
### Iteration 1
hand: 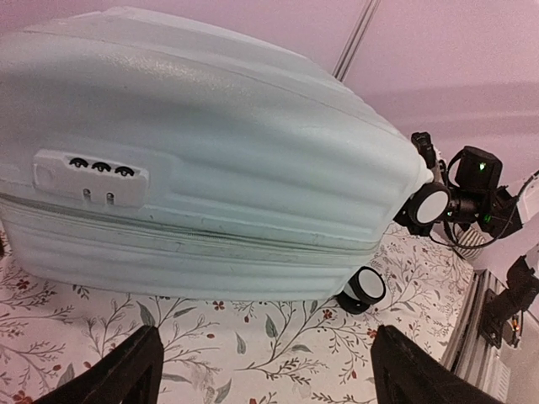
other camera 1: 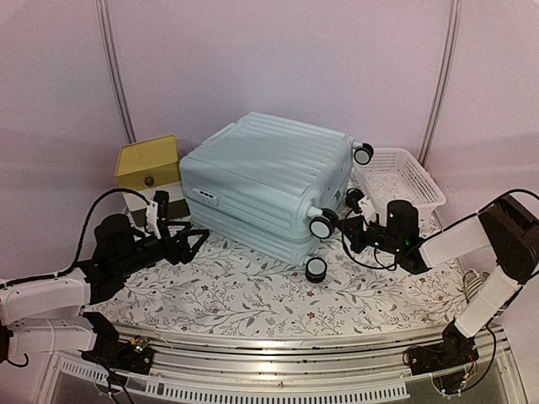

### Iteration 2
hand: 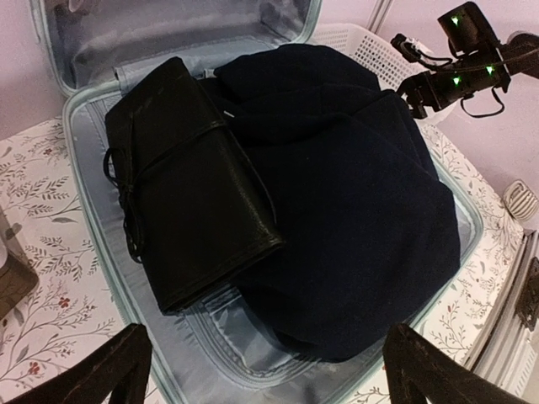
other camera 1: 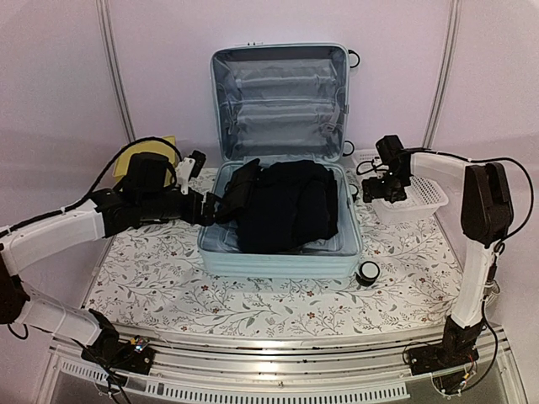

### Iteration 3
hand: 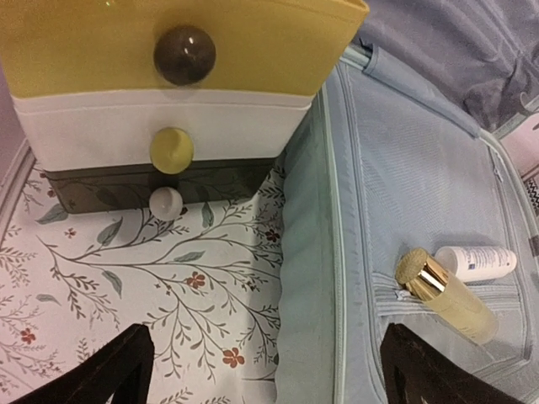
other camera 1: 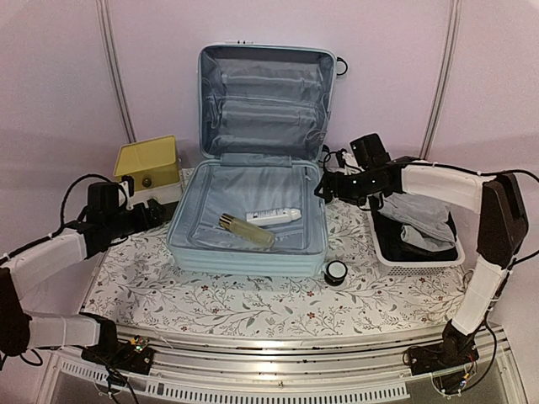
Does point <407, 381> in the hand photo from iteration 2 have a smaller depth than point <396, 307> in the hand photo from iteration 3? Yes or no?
yes

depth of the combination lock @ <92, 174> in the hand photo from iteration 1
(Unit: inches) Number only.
6.3

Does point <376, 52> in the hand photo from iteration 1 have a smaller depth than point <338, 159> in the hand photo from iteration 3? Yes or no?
no

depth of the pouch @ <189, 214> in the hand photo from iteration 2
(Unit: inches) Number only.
7.9

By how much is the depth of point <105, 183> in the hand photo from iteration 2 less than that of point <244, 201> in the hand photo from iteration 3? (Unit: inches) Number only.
2.0

